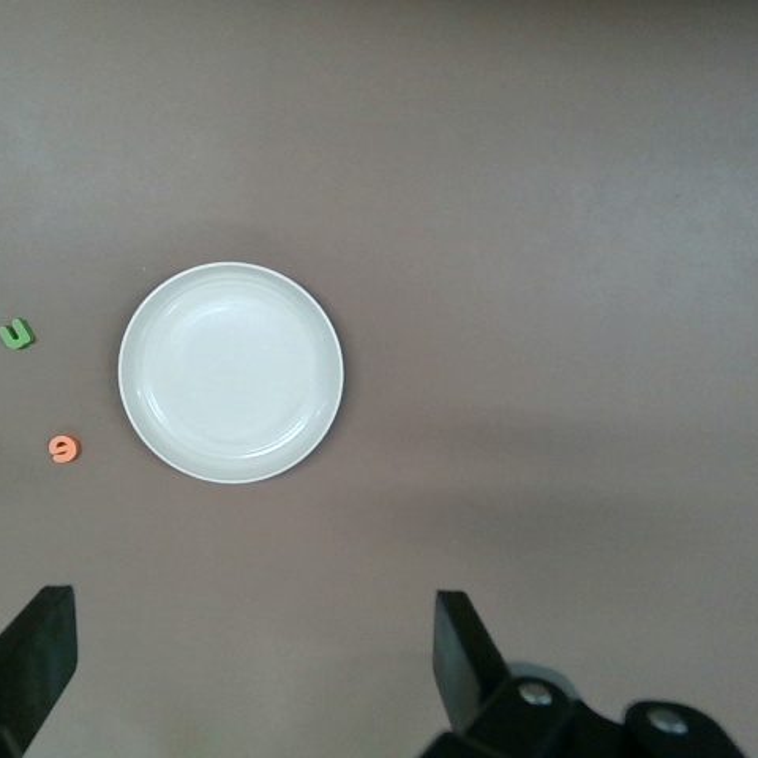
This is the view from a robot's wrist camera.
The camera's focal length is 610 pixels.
To aim the arm at the beige plate near (231, 371), jog it 4.9 centimetres left and 2.2 centimetres up.
In the pointing direction, the distance still to close between the jaws and the beige plate near (231, 371) is 40.2 centimetres.
